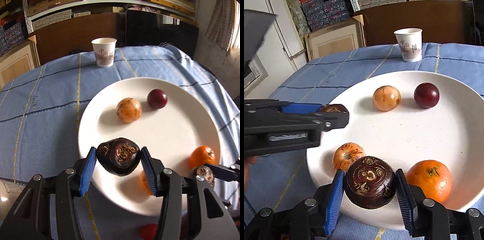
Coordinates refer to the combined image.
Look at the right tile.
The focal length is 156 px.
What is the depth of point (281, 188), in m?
0.21
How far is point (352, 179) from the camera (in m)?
0.11
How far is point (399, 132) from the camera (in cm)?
21.7
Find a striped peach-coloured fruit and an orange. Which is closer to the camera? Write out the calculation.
Striped peach-coloured fruit: at (348, 155), depth ≈ 17.0 cm
Orange: at (430, 180), depth ≈ 11.9 cm
Compare the depths: 11.9 < 17.0
Closer: orange
